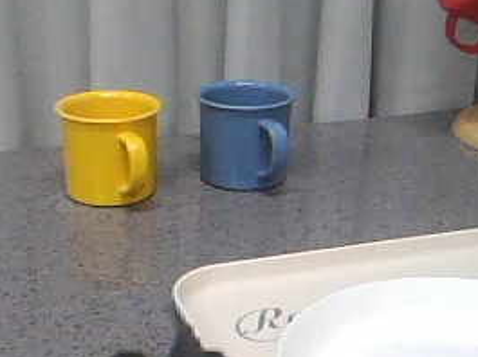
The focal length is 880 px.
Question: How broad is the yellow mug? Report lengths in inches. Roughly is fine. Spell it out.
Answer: Three inches

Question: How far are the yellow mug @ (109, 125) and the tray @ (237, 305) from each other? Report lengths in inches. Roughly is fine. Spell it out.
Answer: Seven inches

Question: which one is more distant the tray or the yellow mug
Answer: The yellow mug

